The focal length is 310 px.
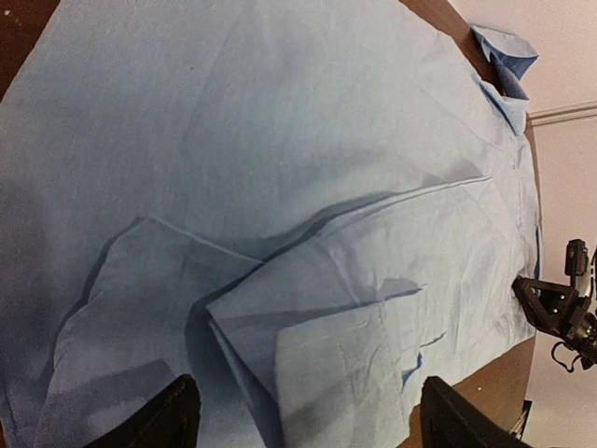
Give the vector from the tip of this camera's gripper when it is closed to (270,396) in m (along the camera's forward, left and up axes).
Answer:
(-0.006, 0.012, 0.003)

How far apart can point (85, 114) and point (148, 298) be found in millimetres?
75

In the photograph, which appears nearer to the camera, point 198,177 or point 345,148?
point 198,177

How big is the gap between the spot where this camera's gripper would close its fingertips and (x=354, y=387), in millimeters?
18

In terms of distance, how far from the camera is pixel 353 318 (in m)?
0.111

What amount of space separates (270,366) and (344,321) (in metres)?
0.031

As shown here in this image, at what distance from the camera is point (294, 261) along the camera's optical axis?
13.3 cm

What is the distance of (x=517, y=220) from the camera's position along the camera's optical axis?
15.63 inches

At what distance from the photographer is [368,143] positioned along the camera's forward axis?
0.185 meters

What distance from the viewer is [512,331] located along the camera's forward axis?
1.174 ft

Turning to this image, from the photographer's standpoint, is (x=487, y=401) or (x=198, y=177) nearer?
(x=198, y=177)

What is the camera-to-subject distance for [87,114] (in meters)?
0.094

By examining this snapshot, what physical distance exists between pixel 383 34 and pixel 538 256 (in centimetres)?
48.0

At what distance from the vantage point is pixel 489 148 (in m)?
0.323

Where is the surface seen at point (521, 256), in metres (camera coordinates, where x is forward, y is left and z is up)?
(0.379, -0.310, -0.032)

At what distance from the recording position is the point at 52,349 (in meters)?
0.082

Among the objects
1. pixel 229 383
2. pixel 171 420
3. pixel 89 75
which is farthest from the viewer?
pixel 229 383

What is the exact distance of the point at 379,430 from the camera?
103 mm

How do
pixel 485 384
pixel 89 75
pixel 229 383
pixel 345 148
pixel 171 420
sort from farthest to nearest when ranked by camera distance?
1. pixel 485 384
2. pixel 345 148
3. pixel 229 383
4. pixel 89 75
5. pixel 171 420

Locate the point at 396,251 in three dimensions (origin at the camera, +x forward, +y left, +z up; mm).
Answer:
(183, -54, -11)

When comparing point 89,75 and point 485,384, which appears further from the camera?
point 485,384

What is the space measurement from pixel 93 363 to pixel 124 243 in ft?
0.158

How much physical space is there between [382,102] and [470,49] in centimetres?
28.4

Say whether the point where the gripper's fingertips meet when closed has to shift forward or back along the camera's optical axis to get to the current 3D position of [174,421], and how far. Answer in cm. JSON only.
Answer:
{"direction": "back", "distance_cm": 1.9}

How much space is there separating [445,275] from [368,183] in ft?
0.347

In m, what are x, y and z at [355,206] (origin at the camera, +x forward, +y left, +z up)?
(0.175, -0.028, 0.015)

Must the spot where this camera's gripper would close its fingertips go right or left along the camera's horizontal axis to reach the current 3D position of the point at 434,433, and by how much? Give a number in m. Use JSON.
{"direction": "right", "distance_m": 0.039}
